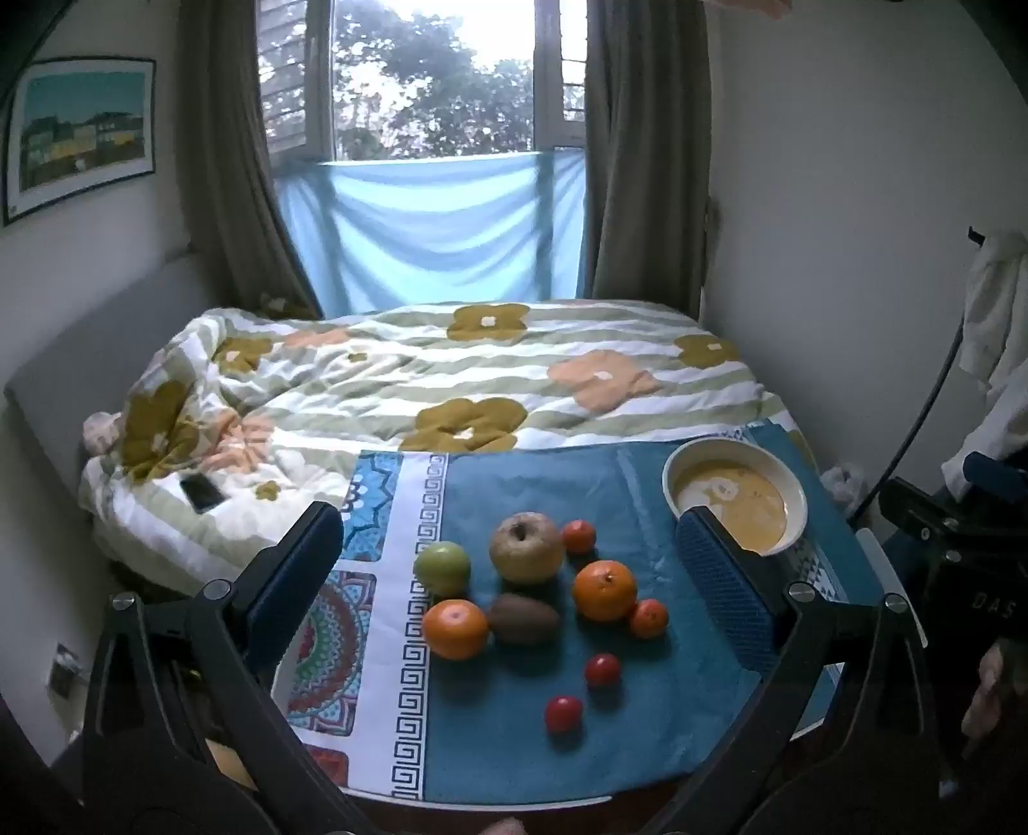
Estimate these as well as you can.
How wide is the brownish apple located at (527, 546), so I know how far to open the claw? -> Roughly 6.9 cm.
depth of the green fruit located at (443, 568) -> Roughly 33.8 cm.
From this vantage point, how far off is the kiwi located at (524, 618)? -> Roughly 30.4 cm.
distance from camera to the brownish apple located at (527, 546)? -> Roughly 34.1 cm.
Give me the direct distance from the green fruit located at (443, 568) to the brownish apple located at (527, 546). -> Roughly 8.1 cm.
